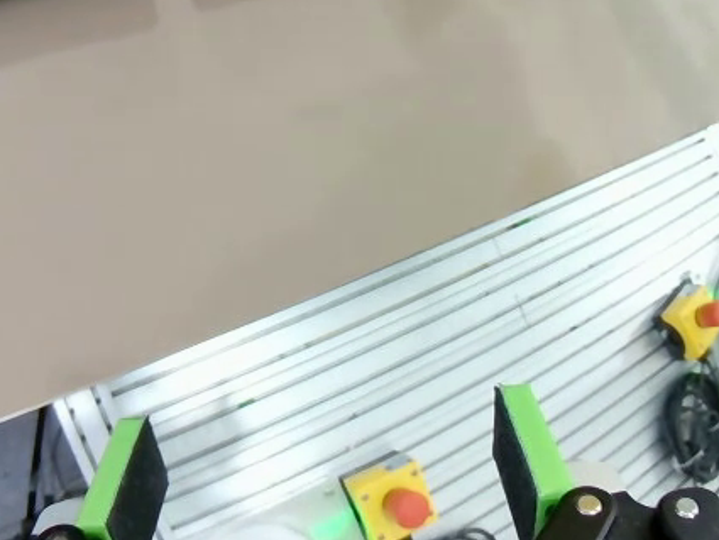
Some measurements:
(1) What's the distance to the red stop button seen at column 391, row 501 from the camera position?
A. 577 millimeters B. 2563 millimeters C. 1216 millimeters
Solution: A
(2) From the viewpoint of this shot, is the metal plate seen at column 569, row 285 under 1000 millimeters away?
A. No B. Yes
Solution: B
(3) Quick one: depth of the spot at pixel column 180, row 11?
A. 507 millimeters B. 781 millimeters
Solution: A
